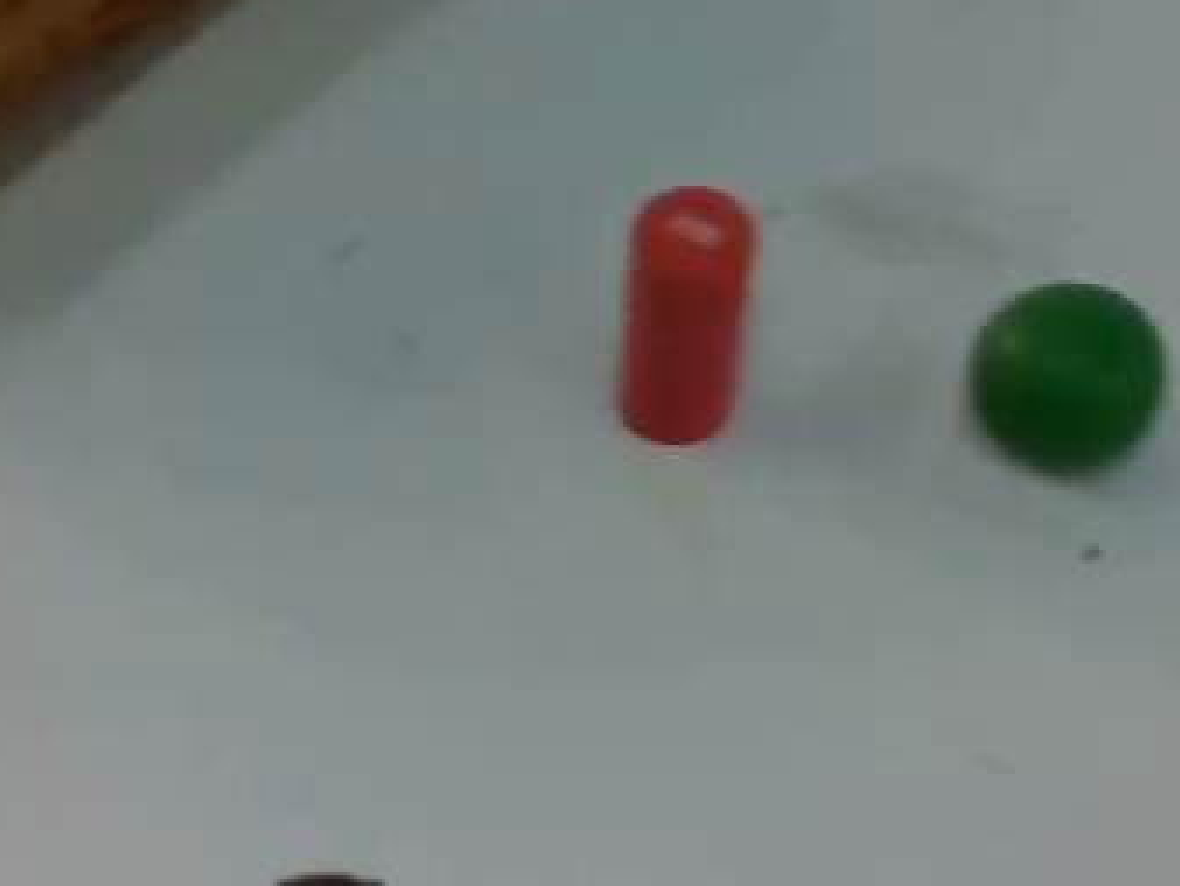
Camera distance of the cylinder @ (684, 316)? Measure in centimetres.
Looks like 47.5 centimetres.
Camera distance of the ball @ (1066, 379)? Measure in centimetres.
Looks like 48.0 centimetres.
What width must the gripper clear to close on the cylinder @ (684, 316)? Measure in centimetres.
2.7 centimetres or so.
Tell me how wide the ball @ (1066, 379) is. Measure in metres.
My estimate is 0.043 metres.
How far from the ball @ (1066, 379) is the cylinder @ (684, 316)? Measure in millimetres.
87 millimetres or so.
